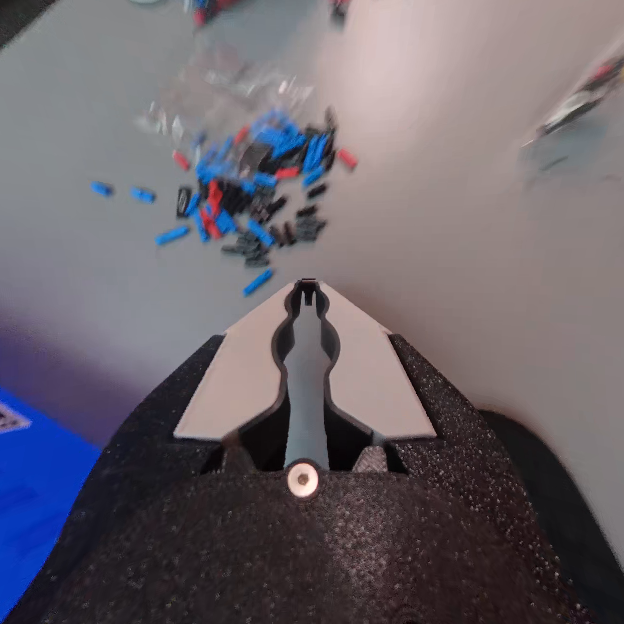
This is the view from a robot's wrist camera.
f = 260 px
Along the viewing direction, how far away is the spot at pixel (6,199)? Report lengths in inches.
8.1 in

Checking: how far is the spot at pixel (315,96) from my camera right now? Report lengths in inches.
7.8 in

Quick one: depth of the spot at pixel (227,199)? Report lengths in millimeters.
188 mm

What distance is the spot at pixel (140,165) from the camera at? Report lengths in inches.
8.0 in

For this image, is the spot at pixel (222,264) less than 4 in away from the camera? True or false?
false

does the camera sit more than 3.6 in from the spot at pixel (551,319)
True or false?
true

